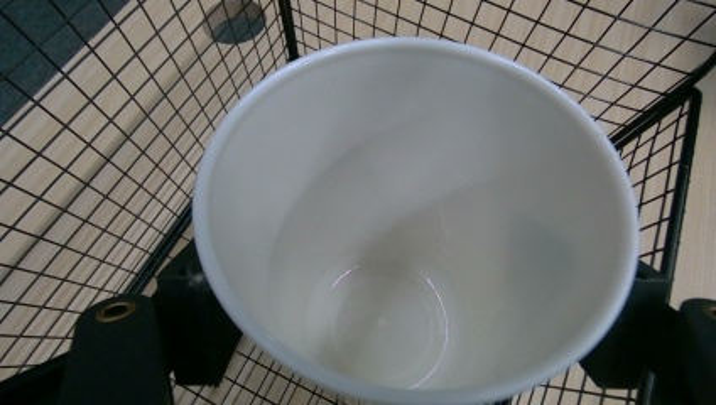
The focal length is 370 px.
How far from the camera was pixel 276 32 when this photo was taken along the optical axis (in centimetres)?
28.7

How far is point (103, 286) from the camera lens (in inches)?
7.70

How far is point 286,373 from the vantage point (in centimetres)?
19.1

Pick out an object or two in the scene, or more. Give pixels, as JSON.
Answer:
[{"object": "cup", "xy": [414, 210]}]

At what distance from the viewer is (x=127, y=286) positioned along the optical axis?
0.202 m

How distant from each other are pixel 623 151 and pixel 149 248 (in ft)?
1.039

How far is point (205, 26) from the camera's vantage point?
28.7 centimetres

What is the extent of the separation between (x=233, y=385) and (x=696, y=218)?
0.302 m

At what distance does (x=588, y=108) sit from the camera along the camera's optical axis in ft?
0.883

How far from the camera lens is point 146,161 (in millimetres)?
240

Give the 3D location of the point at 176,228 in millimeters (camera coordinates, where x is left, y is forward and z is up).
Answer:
(107, 215, -15)

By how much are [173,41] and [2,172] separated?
143mm

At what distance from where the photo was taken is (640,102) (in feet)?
0.895

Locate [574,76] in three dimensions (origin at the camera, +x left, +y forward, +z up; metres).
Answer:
(-0.166, 0.279, 0.097)

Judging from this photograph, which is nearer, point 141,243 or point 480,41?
point 141,243

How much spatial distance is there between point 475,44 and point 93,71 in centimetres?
28.6

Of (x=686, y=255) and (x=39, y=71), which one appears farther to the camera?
(x=39, y=71)

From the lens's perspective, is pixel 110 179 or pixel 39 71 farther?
pixel 39 71
